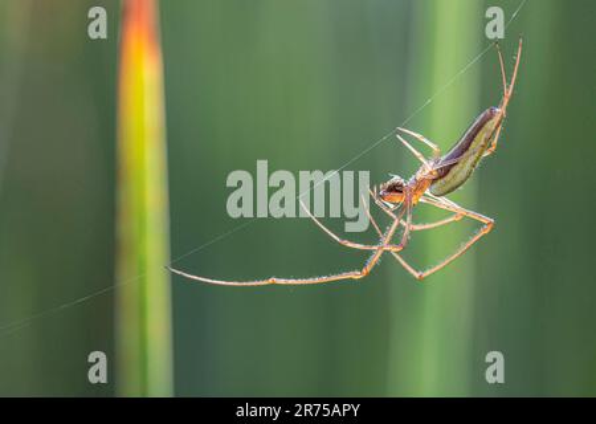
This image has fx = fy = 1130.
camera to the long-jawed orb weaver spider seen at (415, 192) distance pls 0.073 m
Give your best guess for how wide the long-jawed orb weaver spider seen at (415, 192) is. 0.008 m
